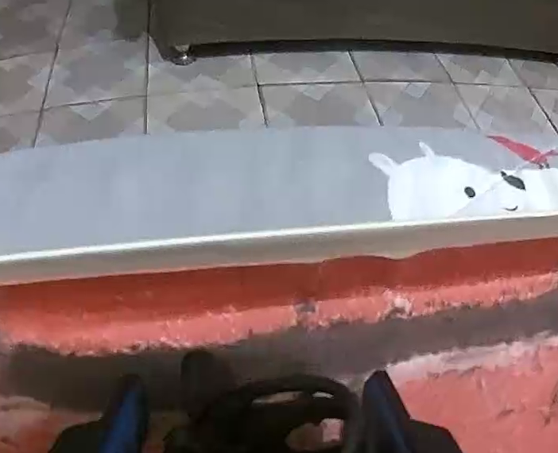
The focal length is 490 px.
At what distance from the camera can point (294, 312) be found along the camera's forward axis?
141 millimetres

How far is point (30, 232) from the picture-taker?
0.15 meters

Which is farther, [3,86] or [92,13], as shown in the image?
[92,13]

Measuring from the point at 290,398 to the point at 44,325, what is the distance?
0.248 feet

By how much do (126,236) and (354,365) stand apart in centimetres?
8.1

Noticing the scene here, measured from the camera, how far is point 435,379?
0.13m

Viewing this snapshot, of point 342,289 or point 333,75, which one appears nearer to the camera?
point 342,289

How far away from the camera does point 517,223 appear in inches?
5.22

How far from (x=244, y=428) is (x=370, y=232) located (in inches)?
2.29

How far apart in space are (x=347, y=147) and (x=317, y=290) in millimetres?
65

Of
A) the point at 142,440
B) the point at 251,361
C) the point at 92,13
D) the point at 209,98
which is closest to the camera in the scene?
the point at 142,440

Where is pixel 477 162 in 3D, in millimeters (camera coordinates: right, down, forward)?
(79, -26, 182)

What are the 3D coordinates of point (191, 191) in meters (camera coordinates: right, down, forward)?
(-0.029, -0.012, 0.163)

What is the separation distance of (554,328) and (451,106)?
4.425ft

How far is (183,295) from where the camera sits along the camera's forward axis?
0.427ft

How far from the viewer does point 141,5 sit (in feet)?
5.18

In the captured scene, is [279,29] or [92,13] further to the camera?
[92,13]

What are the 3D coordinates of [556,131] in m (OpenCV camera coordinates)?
(0.892, -0.314, 1.377)

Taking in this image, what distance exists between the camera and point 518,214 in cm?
13.1

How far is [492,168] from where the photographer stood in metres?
0.18

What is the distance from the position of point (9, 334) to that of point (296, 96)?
126.5 cm

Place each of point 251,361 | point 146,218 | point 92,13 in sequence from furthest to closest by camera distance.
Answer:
point 92,13 > point 146,218 > point 251,361

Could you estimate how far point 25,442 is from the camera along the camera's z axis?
4.43 inches
